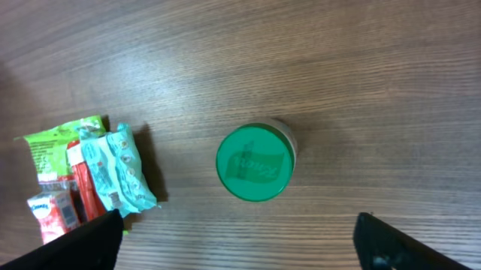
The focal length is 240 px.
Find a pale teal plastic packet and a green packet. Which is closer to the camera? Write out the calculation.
Pale teal plastic packet: at (109, 150), depth ~ 30.4 cm
Green packet: at (47, 142), depth ~ 35.3 cm
Depths: 30.4 < 35.3
Closer to the camera: pale teal plastic packet
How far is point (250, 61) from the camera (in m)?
0.275
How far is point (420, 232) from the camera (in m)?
0.251
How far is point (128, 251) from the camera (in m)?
0.367
